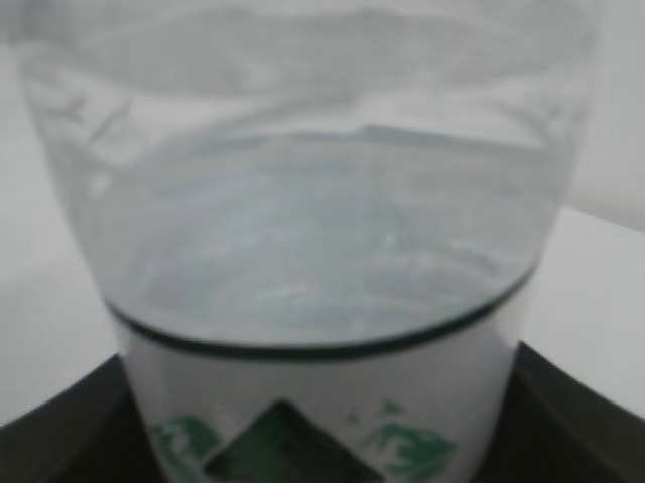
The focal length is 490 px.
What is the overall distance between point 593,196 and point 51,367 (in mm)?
300

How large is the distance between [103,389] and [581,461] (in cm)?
7.0

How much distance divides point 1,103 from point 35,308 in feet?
1.141

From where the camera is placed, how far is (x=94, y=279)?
0.251 meters

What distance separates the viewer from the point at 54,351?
0.210 m

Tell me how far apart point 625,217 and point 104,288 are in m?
0.292

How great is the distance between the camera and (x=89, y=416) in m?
0.071

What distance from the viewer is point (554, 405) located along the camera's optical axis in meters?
0.073

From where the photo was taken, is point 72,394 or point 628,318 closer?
point 72,394

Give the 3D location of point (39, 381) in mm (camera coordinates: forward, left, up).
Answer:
(196, 112, -62)

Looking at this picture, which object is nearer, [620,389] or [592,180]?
[620,389]

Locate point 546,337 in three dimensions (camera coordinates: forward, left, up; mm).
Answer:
(208, -93, -48)

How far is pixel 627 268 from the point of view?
0.244 m

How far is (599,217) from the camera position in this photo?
0.303 meters

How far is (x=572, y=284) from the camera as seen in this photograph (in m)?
0.236

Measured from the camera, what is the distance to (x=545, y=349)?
0.662 ft

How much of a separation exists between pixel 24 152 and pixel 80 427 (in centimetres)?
38.2

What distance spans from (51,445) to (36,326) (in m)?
0.185

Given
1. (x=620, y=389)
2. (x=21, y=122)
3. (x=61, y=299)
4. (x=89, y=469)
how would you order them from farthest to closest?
(x=21, y=122) → (x=61, y=299) → (x=620, y=389) → (x=89, y=469)

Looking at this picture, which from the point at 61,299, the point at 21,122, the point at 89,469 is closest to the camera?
the point at 89,469

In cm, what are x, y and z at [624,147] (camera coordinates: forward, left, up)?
(27.8, -16.7, 4.3)

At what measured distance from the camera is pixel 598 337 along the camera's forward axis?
0.207m

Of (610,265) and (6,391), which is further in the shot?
(610,265)
